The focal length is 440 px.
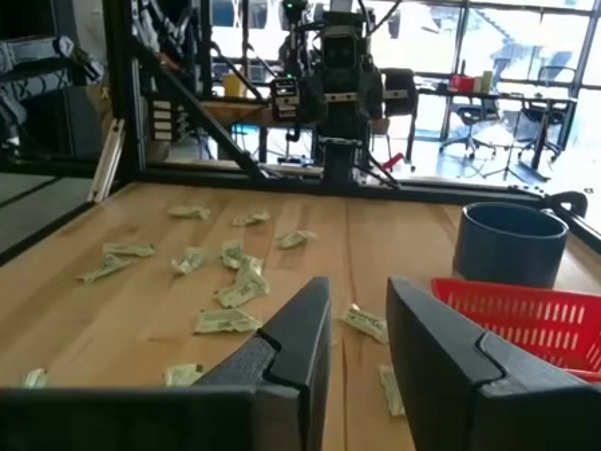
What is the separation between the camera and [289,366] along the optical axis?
0.06m

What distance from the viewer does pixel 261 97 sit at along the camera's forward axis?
173.6 cm

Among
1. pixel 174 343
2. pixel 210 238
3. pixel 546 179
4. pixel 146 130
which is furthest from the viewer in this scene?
pixel 546 179

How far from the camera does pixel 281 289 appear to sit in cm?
45.5

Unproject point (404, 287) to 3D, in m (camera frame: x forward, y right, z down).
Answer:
(0.099, 0.024, 0.014)

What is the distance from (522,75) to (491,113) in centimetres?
45.6

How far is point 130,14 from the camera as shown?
26.29 inches

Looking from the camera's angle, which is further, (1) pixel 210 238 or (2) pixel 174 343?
(1) pixel 210 238

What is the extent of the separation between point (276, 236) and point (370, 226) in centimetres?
14.3

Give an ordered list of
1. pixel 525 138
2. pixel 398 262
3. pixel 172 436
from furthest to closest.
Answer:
pixel 525 138 > pixel 398 262 > pixel 172 436

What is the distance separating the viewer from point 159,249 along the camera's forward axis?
20.89 inches

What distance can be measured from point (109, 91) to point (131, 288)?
420 mm

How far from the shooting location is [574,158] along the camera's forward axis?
404.6cm

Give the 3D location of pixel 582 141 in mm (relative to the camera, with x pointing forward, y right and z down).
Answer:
(4060, 2749, -821)

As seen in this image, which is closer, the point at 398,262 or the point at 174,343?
the point at 174,343

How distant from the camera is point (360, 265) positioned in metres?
0.52

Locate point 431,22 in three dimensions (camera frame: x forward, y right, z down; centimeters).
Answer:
(402.6, 123.8, -191.5)

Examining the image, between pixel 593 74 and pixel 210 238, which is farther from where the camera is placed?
pixel 593 74

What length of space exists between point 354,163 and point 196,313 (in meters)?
0.43

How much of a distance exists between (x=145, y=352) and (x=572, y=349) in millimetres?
360

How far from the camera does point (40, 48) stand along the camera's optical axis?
2.825 feet

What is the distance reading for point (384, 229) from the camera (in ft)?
2.05
